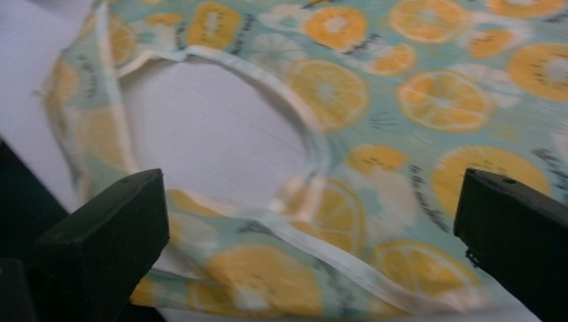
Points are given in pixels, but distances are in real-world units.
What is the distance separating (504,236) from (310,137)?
0.113 meters

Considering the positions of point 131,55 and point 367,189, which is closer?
point 367,189

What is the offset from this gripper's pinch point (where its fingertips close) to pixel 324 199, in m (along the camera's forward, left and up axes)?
(0.039, -0.013, -0.014)

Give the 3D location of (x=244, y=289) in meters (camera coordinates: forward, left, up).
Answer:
(0.112, 0.015, -0.050)

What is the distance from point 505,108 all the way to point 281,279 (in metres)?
0.158

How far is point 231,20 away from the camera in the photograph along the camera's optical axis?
0.235 metres

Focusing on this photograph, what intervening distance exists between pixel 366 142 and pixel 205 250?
0.331 feet

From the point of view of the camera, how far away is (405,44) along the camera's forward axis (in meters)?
0.201

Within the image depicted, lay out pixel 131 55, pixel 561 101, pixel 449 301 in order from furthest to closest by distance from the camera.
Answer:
1. pixel 131 55
2. pixel 561 101
3. pixel 449 301

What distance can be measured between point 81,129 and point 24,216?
6.4 centimetres

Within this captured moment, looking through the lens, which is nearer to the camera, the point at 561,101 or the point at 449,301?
the point at 449,301

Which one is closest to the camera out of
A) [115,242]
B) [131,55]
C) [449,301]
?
[115,242]

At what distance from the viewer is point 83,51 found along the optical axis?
20.2 cm

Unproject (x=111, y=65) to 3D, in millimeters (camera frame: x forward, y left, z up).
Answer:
(202, 120, 67)

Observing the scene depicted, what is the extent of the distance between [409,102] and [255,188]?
0.105m

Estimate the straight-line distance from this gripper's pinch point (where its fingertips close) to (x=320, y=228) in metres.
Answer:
0.041

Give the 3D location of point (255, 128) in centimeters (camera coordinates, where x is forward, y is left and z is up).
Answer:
(18.7, 1.8, 2.1)

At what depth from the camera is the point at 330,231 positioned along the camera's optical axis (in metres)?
0.140

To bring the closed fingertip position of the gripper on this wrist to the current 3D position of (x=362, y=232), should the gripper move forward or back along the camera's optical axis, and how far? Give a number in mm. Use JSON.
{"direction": "forward", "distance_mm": 23}

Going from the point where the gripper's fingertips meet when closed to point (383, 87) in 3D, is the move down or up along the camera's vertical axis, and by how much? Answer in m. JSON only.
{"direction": "up", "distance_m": 0.052}

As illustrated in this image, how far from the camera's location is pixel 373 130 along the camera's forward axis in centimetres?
16.7

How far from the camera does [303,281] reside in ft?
0.351

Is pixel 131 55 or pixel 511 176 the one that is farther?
pixel 131 55

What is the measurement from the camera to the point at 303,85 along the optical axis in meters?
0.189

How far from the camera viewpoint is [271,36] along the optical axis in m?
0.219

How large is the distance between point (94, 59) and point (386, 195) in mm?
209

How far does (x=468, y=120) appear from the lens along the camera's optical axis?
0.162 m
